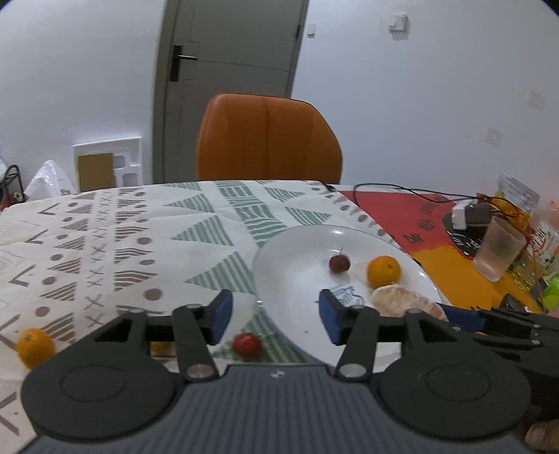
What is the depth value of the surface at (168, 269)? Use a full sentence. From the lens, the surface at (168, 269) is about 26.2 cm away.
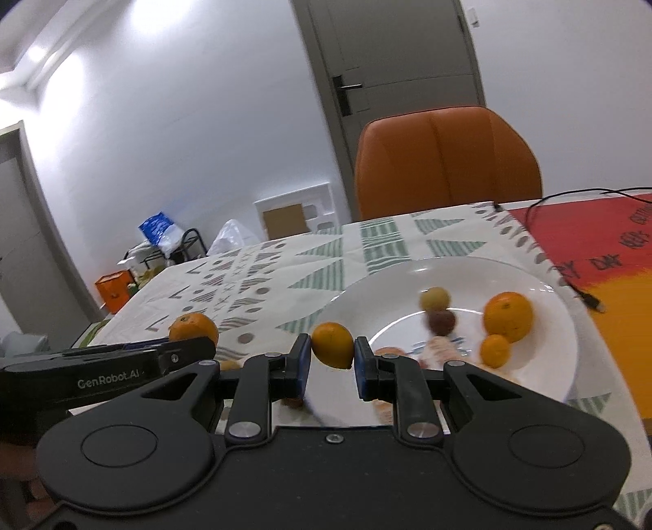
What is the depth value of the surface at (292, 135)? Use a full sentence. From the lens, the surface at (292, 135) is about 154.9 cm away.
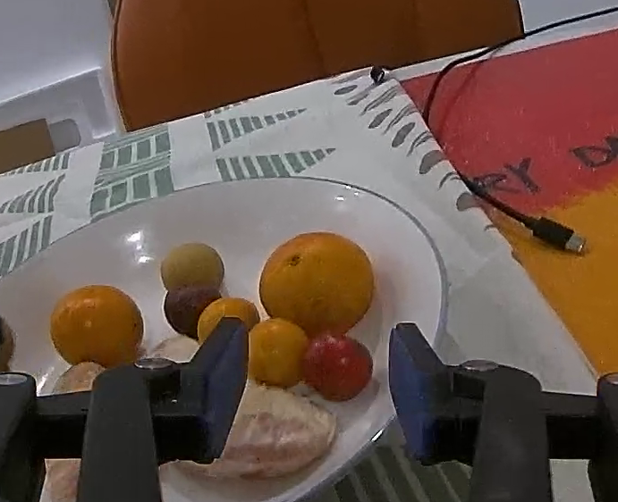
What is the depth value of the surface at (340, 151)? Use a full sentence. From the lens, the surface at (340, 151) is about 40.3 cm away.
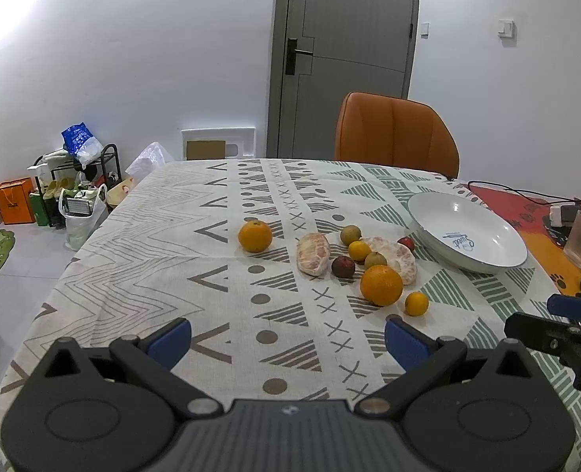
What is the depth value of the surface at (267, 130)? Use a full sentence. From the lens, the surface at (267, 130) is about 172.7 cm away.
